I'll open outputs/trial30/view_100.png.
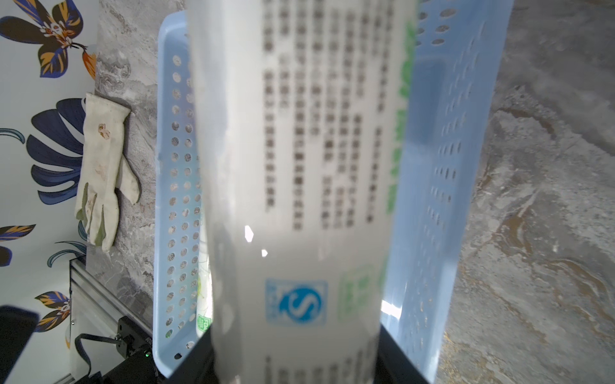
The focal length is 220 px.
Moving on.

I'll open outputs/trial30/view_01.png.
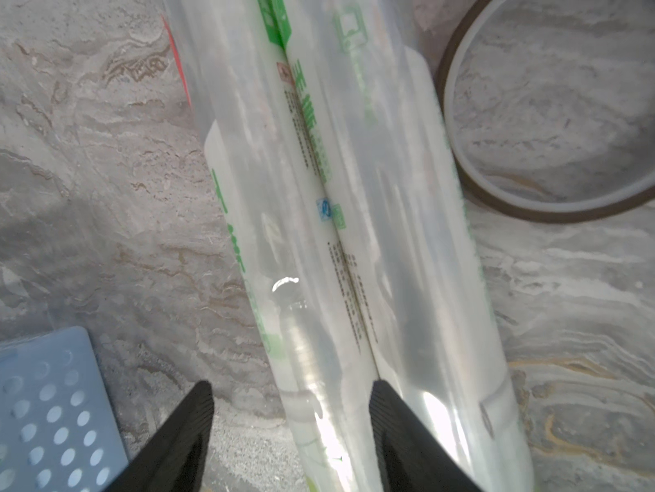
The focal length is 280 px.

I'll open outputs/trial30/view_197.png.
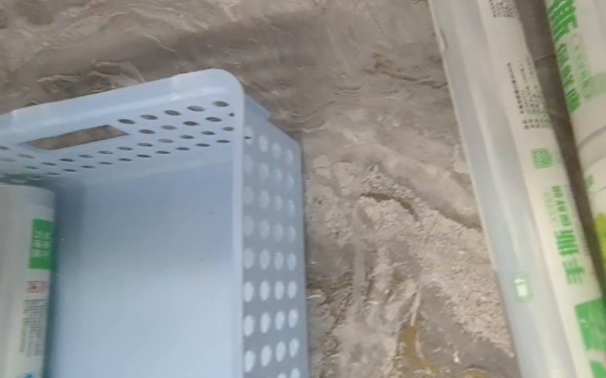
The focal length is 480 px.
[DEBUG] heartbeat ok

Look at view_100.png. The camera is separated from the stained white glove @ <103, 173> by 386 mm.
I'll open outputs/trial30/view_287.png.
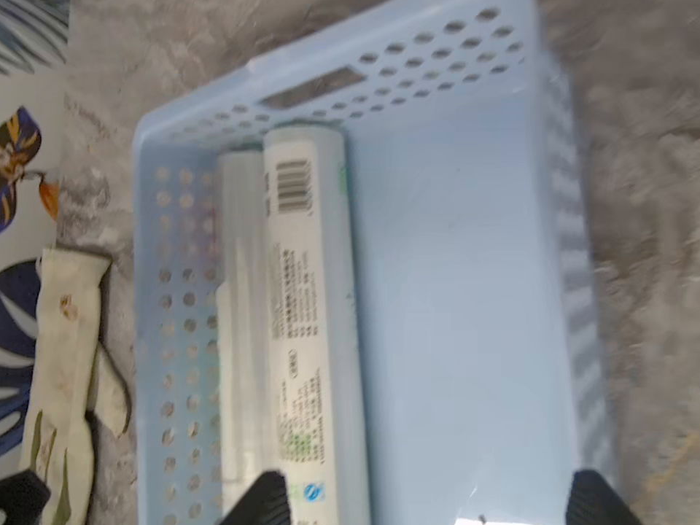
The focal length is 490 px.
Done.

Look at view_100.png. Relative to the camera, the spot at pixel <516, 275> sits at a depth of 171 mm.
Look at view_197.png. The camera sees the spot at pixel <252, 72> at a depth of 356 mm.
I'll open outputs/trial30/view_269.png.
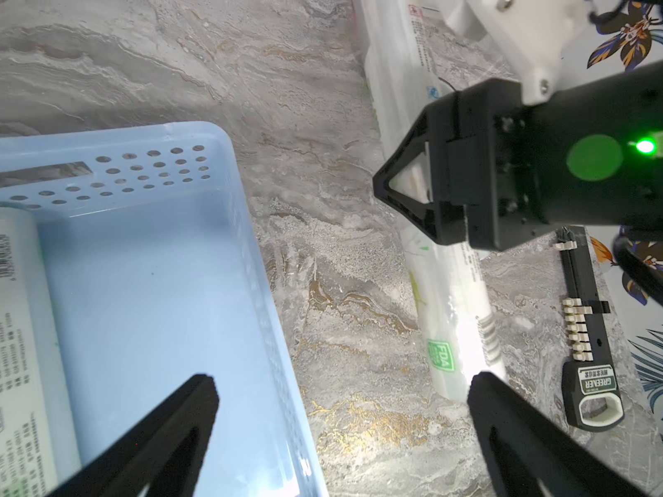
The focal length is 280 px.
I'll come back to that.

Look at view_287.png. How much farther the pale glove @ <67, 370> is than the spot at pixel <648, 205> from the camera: 332 mm.
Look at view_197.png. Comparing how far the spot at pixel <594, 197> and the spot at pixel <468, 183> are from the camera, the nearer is the spot at pixel <594, 197>.
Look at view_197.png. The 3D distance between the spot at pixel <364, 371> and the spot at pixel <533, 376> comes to 104 mm.
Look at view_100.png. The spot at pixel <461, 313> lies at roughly 188 mm from the camera.
